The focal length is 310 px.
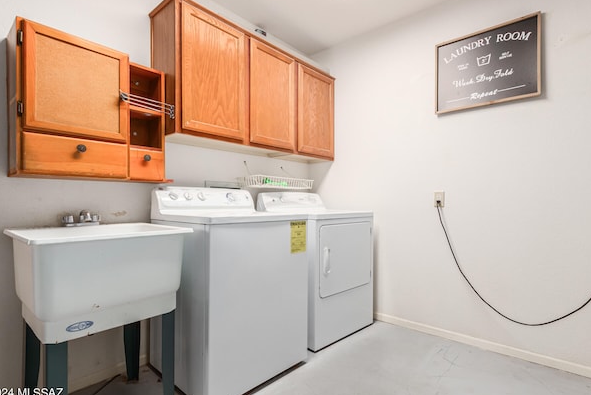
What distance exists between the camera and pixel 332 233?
2159 mm

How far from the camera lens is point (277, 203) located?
256cm

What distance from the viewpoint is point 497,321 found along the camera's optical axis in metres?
2.06

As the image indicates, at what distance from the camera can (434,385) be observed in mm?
1674

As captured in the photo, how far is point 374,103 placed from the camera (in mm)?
2700

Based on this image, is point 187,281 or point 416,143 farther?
point 416,143

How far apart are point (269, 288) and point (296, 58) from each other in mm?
1893

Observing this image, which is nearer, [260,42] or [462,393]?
[462,393]

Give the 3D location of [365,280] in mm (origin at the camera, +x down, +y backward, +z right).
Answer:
(667, -2444, 562)

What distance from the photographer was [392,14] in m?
2.46

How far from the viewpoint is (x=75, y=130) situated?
1.44 m

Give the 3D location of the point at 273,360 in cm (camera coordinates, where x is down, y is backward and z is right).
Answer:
(92, -172, -12)

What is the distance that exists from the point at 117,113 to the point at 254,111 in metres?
0.91

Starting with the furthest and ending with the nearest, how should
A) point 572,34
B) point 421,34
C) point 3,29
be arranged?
point 421,34
point 572,34
point 3,29

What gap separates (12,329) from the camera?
1.47 metres

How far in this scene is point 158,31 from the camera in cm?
190

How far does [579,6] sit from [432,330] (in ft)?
7.55

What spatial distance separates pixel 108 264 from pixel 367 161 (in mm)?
2170

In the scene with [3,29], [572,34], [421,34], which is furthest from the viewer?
[421,34]

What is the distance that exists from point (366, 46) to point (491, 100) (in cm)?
119

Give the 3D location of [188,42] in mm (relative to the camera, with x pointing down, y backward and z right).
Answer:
(-914, -1811, -631)

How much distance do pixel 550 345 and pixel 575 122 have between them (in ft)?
4.47
